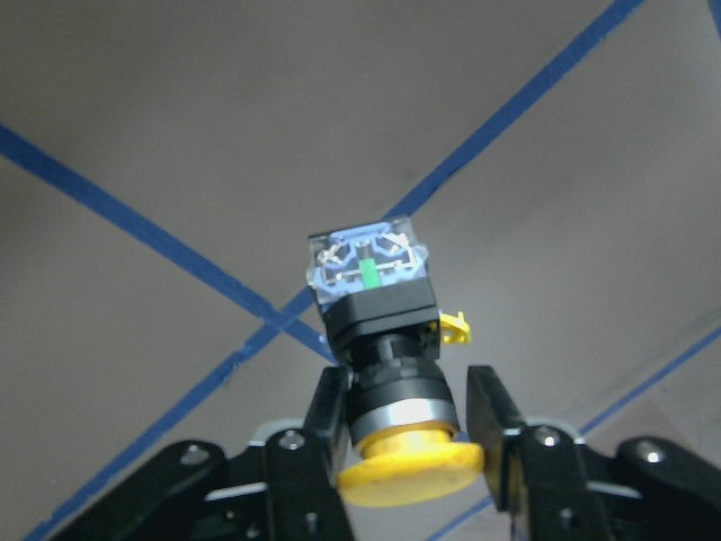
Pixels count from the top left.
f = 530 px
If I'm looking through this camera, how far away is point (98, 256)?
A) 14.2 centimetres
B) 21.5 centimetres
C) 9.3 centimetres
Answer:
B) 21.5 centimetres
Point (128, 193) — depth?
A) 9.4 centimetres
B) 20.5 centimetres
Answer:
B) 20.5 centimetres
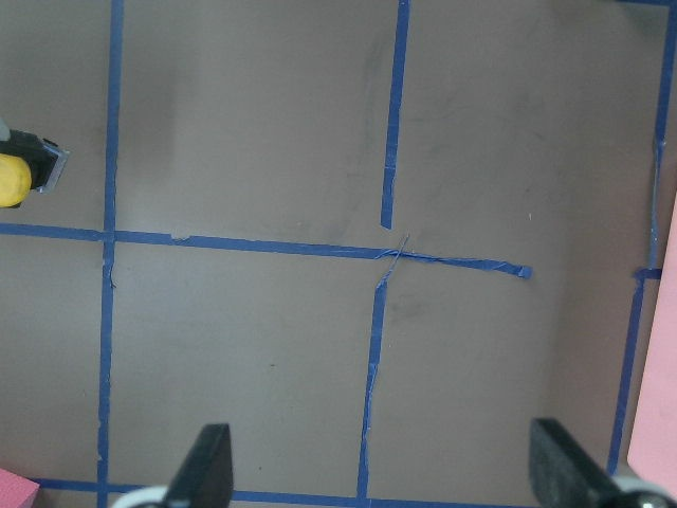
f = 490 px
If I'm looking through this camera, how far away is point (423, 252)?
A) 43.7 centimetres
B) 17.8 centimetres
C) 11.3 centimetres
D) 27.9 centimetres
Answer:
A) 43.7 centimetres
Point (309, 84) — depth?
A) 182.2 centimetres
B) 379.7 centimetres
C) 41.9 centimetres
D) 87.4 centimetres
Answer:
C) 41.9 centimetres
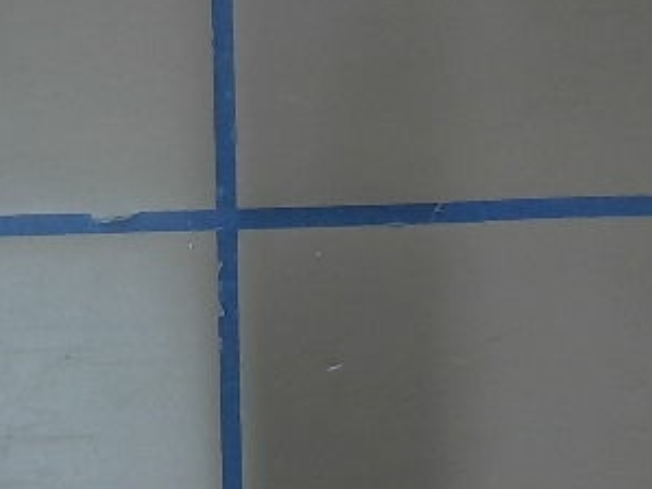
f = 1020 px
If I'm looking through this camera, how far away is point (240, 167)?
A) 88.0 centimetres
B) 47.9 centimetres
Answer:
B) 47.9 centimetres
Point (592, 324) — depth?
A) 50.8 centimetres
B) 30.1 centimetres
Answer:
A) 50.8 centimetres
